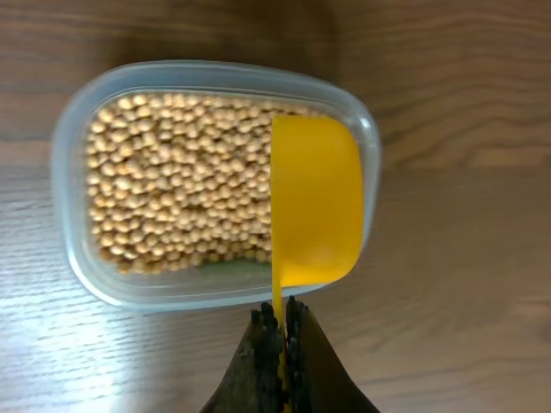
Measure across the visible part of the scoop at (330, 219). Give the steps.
True size: about 2.5 cm
Endpoints: (272, 219), (362, 219)
Size in the image = 362 - 272 = 90 px
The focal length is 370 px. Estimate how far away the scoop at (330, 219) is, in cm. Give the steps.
Distance = focal length * true size / size in the image = 370 * 2.5 / 90 = 10.3 cm
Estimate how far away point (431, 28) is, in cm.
27.7
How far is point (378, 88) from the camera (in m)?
0.276
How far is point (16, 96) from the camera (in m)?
0.201
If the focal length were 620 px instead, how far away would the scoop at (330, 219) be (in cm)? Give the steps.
Distance = focal length * true size / size in the image = 620 * 2.5 / 90 = 17.2 cm
